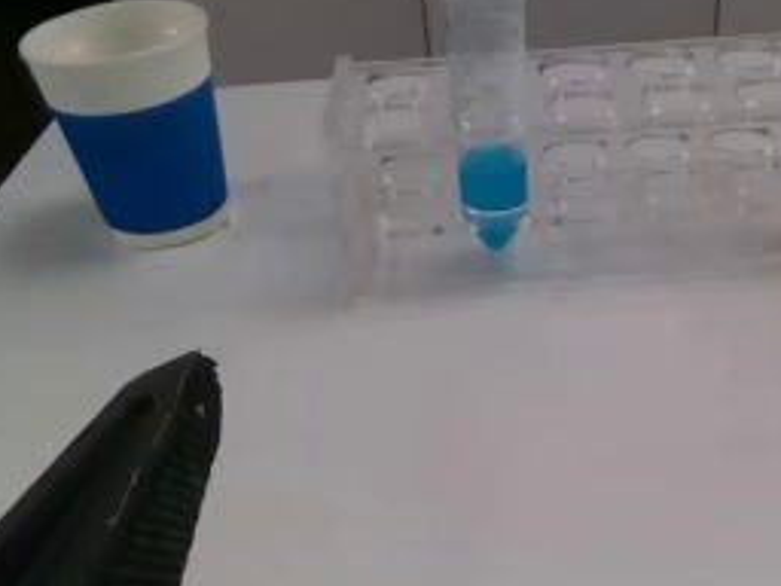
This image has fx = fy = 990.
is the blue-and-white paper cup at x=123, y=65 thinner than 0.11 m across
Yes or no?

Yes.

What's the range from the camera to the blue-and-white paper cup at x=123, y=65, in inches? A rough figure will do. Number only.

16

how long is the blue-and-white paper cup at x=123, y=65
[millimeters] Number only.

107

